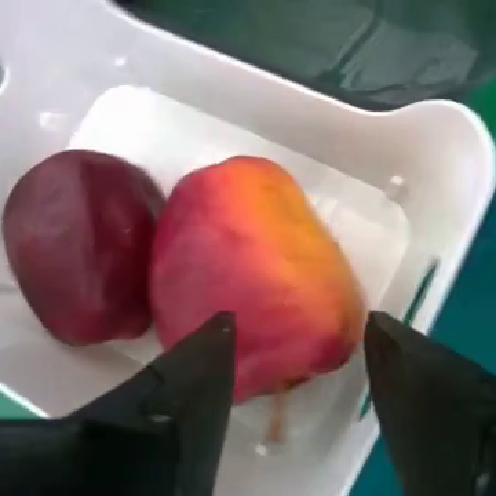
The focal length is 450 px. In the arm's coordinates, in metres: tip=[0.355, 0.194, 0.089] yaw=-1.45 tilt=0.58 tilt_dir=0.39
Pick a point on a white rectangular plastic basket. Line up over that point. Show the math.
White rectangular plastic basket: at (447, 152)
Spot straight below the gripper: (312, 334)
Offset right in the picture ≈ 0.043 m
Offset up in the picture ≈ 0.056 m
Picture right, in the arm's axes = (cos(yaw), sin(yaw)) = (cos(-1.45), sin(-1.45)) = (0.121, -0.993)
Picture up, in the arm's axes = (-sin(yaw), cos(yaw)) = (0.993, 0.121)
Move = offset right × picture right + offset up × picture up = 0.043 × (0.121, -0.993) + 0.056 × (0.993, 0.121) = (0.061, -0.036) m
Target = tip + move = (0.355, 0.194) + (0.061, -0.036) = (0.416, 0.158) m
Length of the move = √(0.061² + (-0.036)²) = 0.071 m
Lined up before the move (within 0.02 m)? 0.071 ≥ 0.02, so no
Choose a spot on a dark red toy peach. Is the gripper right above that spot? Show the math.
Dark red toy peach: at (81, 262)
Spot straight below the gripper: (312, 334)
Offset right in the picture ≈ -0.083 m
Offset up in the picture ≈ 0.026 m
Picture right, in the arm's axes = (cos(yaw), sin(yaw)) = (cos(-1.45), sin(-1.45)) = (0.121, -0.993)
Picture up, in the arm's axes = (-sin(yaw), cos(yaw)) = (0.993, 0.121)
Move = offset right × picture right + offset up × picture up = -0.083 × (0.121, -0.993) + 0.026 × (0.993, 0.121) = (0.016, 0.086) m
Target = tip + move = (0.355, 0.194) + (0.016, 0.086) = (0.371, 0.280) m
Length of the move = √(0.016² + 0.086²) = 0.087 m
Lined up (within 0.02 m)? 0.087 ≥ 0.02, so no
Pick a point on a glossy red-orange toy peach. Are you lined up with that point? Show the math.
Glossy red-orange toy peach: at (254, 269)
Spot straight below the gripper: (312, 334)
Offset right in the picture ≈ -0.017 m
Offset up in the picture ≈ 0.019 m
Picture right, in the arm's axes = (cos(yaw), sin(yaw)) = (cos(-1.45), sin(-1.45)) = (0.121, -0.993)
Picture up, in the arm's axes = (-sin(yaw), cos(yaw)) = (0.993, 0.121)
Move = offset right × picture right + offset up × picture up = -0.017 × (0.121, -0.993) + 0.019 × (0.993, 0.121) = (0.017, 0.019) m
Target = tip + move = (0.355, 0.194) + (0.017, 0.019) = (0.372, 0.213) m
Length of the move = √(0.017² + 0.019²) = 0.025 m
Lined up (within 0.02 m)? 0.025 ≥ 0.02, so no
